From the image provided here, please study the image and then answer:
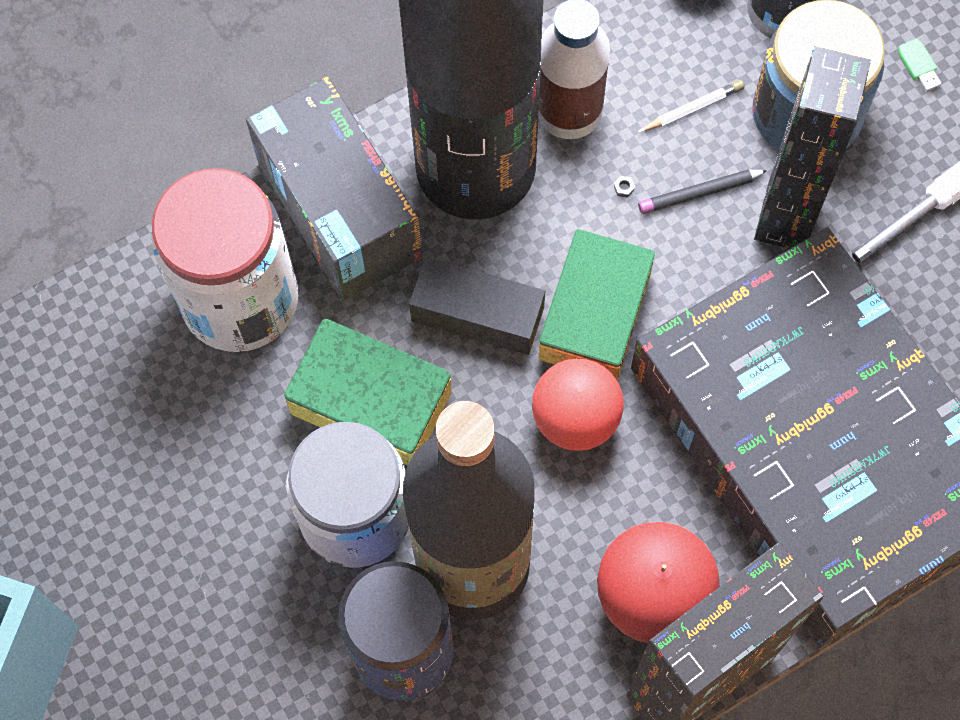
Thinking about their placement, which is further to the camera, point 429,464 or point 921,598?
point 921,598

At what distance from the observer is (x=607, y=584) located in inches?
44.50

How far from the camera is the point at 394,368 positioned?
119.9 cm

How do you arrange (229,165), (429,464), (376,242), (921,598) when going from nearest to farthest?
(429,464) → (376,242) → (921,598) → (229,165)

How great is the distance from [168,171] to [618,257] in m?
0.926

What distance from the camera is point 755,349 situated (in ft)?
3.867

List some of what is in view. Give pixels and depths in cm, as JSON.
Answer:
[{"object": "box", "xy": [816, 426], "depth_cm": 116.0}, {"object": "sponge", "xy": [368, 387], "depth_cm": 119.4}]

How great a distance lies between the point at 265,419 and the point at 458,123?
252 mm

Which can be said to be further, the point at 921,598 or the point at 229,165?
the point at 229,165

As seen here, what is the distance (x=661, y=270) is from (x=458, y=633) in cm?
29.7

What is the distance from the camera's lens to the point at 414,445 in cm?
118.0

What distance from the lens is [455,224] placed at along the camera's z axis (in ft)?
4.189

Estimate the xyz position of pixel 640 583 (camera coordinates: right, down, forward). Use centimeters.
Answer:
(10.1, 14.0, 111.5)

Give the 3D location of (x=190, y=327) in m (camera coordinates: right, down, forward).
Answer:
(-0.201, -0.023, 1.232)

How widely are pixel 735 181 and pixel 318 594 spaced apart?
0.418m

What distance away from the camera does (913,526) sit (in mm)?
1137

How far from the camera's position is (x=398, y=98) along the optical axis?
1.312 meters

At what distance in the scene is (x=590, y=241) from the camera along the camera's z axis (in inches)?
48.43
